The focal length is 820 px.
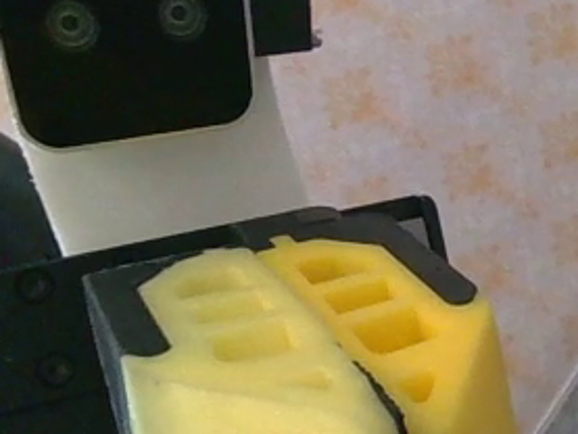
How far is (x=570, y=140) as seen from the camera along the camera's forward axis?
724 mm

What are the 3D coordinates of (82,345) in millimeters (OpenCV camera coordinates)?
(-35, 22, 147)

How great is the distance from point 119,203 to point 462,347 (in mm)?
78

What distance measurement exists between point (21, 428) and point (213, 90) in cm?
6.8

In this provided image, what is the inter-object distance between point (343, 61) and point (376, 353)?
0.638m

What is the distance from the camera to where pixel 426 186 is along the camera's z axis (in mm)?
735

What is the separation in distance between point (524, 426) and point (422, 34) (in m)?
0.386

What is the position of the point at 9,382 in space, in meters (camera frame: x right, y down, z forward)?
(-0.047, 0.028, 0.146)

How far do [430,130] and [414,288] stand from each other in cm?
62.7

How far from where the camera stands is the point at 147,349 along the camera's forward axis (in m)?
0.102

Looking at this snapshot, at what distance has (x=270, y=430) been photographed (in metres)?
0.088

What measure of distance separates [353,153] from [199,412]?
64.7 centimetres

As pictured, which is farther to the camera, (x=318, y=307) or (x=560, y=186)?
(x=560, y=186)

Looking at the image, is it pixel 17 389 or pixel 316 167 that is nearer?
pixel 17 389

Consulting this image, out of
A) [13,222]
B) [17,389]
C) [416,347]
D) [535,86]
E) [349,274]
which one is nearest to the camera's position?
[416,347]

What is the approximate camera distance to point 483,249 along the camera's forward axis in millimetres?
744

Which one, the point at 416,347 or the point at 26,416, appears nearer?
the point at 416,347

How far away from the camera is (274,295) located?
114 mm

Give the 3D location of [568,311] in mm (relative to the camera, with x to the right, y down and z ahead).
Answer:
(268, 91, 752)

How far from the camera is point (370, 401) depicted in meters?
0.085

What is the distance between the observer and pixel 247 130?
159mm

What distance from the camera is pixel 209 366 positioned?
9.7 cm

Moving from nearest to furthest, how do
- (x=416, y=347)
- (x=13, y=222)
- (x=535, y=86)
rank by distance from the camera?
(x=416, y=347) < (x=13, y=222) < (x=535, y=86)
